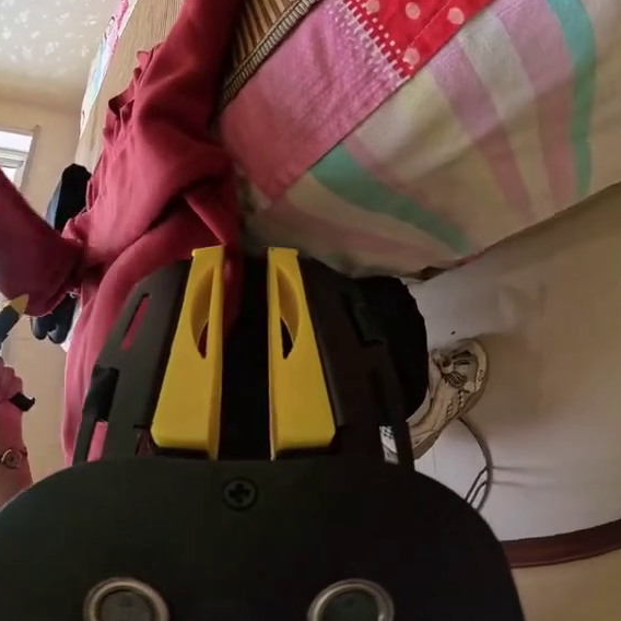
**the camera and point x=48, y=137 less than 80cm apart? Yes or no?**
no

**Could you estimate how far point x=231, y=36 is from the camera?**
Approximately 17.8cm.

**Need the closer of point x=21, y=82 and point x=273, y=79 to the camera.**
Should be point x=273, y=79.

